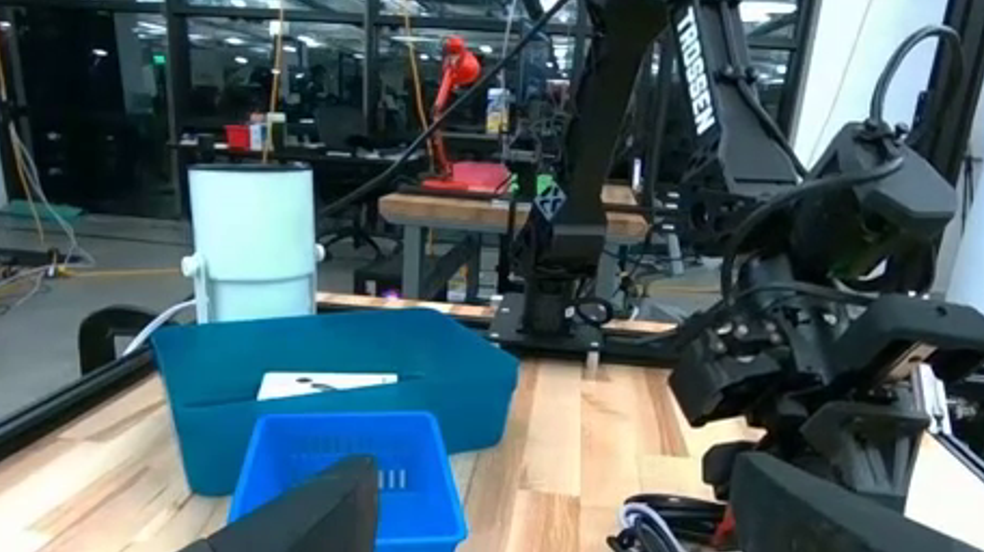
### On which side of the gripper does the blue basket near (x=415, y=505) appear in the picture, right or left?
Left.

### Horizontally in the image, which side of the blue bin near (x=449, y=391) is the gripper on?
Right.

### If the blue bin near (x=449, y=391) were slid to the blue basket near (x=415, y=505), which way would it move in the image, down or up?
Down.

